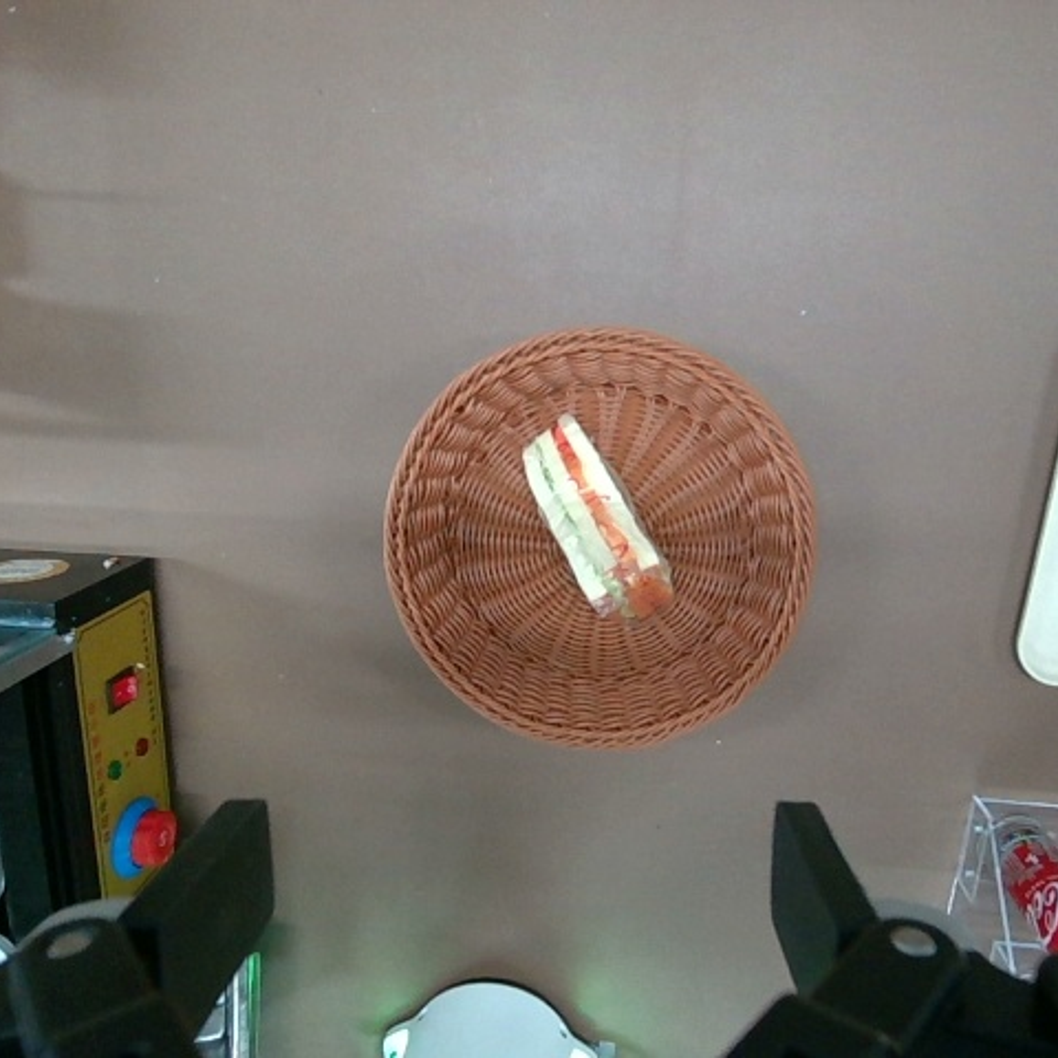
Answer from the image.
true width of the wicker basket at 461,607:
29 cm.
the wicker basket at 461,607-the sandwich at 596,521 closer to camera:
The sandwich.
